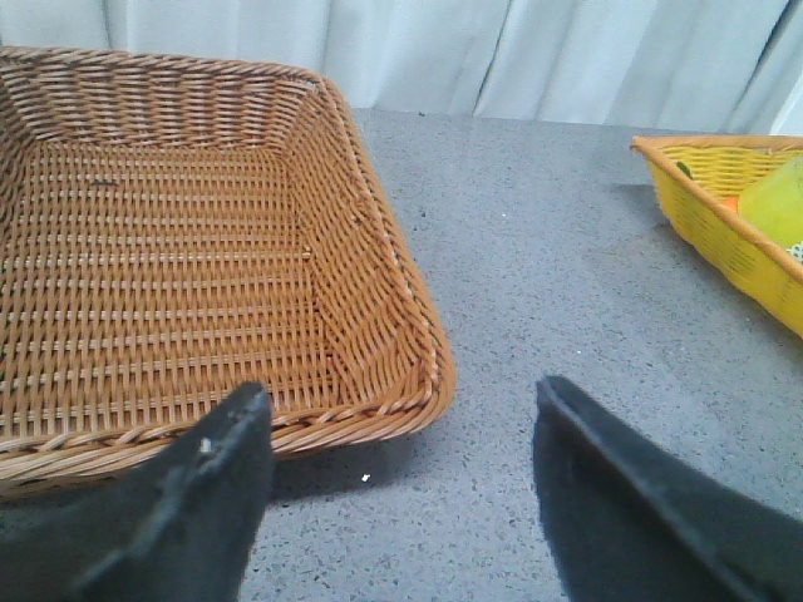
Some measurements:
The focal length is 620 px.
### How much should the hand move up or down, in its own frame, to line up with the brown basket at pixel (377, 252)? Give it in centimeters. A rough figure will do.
It's 3 cm down in the gripper's frame.

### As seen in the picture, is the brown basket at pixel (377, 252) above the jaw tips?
Yes.

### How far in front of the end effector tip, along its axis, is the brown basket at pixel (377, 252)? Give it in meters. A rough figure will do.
Roughly 0.21 m ahead of the tips.

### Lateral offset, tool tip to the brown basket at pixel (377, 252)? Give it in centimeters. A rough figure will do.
1 cm left, more or less.

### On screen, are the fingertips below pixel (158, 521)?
No.

